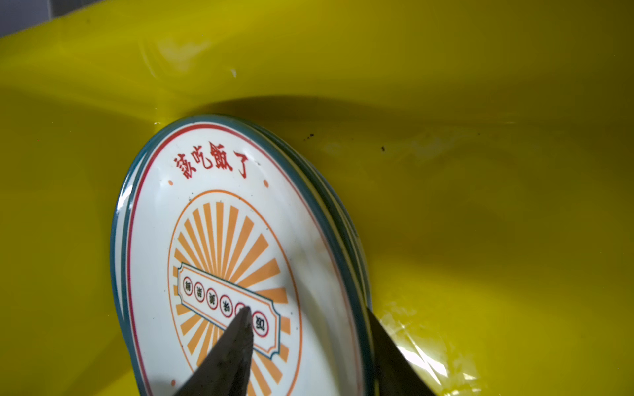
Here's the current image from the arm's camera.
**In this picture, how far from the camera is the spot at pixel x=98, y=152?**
~16.3cm

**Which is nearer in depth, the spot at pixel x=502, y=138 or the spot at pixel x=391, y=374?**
the spot at pixel x=391, y=374

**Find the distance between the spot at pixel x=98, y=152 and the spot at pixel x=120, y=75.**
~9.0cm

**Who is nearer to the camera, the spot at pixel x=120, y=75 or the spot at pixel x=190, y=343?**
the spot at pixel x=120, y=75

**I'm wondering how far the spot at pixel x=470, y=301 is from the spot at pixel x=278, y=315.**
~9.6cm

